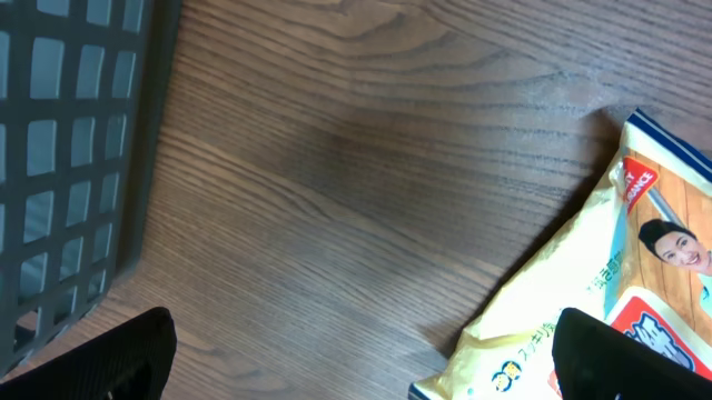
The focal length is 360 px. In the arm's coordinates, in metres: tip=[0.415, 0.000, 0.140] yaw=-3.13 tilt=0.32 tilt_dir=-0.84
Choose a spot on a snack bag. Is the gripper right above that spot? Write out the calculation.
Snack bag: at (621, 267)
Where the gripper would land: (404, 205)
Offset right in the image ≈ 0.115 m
Offset up in the image ≈ -0.018 m
Image right, in the arm's axes = (cos(yaw), sin(yaw)) = (cos(-3.13), sin(-3.13)) = (-1.000, -0.012)
Image up, in the arm's axes = (-sin(yaw), cos(yaw)) = (0.012, -1.000)
Move = offset right * image right + offset up * image up = 0.115 * (-1.000, -0.012) + (-0.018) * (0.012, -1.000) = (-0.115, 0.017) m
Target = tip + move = (0.415, 0.000) + (-0.115, 0.017) = (0.300, 0.017) m
Distance to move = sqrt((-0.115)^2 + 0.017^2) = 0.116 m
Lined up (within 0.02 m)? 0.116 >= 0.02, so no
